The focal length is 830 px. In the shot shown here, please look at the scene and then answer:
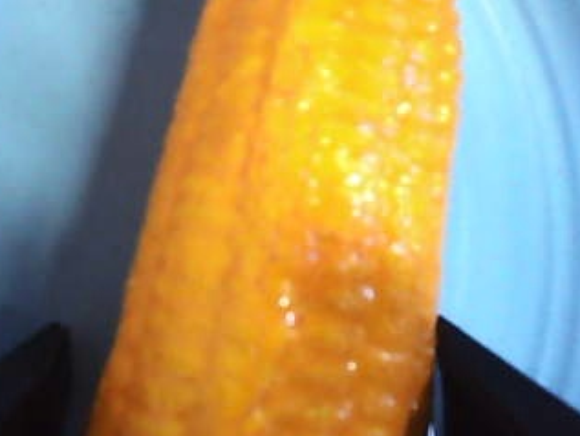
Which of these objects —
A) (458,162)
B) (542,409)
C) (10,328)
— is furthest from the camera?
(458,162)

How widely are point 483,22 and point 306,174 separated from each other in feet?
0.305

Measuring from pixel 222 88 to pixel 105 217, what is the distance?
0.041 meters

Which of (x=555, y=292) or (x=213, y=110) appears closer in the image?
(x=213, y=110)

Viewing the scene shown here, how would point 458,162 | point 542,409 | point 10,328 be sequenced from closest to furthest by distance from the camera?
point 542,409 → point 10,328 → point 458,162

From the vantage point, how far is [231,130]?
105 mm

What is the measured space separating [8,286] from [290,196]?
5.5cm

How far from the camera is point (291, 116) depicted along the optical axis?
103 millimetres

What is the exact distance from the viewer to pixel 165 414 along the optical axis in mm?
98

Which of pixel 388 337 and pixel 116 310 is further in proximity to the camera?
pixel 116 310

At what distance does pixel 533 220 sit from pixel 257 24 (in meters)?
0.098

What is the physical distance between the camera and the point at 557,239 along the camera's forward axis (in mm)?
185

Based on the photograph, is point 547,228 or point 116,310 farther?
point 547,228

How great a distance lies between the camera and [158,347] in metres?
0.101

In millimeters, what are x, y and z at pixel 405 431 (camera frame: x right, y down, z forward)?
(14, 26, 105)

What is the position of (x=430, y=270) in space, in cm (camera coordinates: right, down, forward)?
(1.8, 0.7, 11.2)

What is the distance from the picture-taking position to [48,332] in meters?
0.117

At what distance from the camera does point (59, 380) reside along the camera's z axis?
0.380 feet

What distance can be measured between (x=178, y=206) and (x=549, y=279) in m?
0.106

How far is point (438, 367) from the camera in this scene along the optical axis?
0.113 m

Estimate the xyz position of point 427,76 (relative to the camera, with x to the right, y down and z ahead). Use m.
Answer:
(0.019, -0.019, 0.113)

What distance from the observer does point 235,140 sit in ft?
0.341
